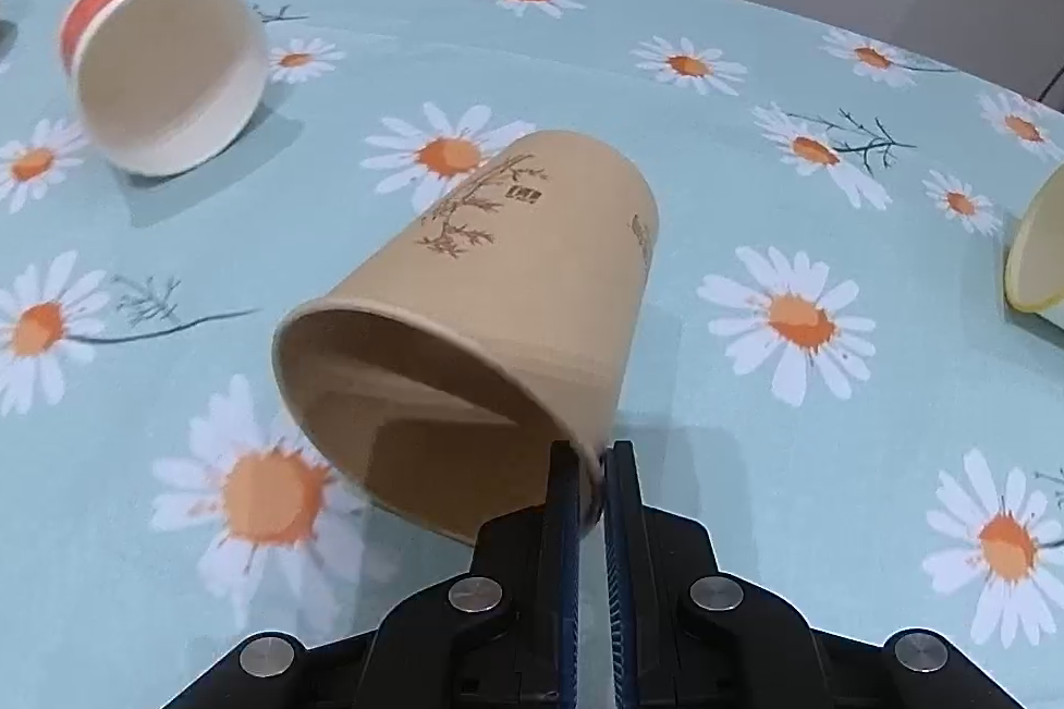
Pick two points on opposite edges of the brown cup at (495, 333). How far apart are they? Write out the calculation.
True span ≈ 5.4 cm
Edges: (411, 223), (600, 470)
Apparent span = √((600 - 411)² + (470 - 223)²) = 311 px
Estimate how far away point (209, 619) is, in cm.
12.3
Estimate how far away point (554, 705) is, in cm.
6.2
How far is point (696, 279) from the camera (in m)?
0.211
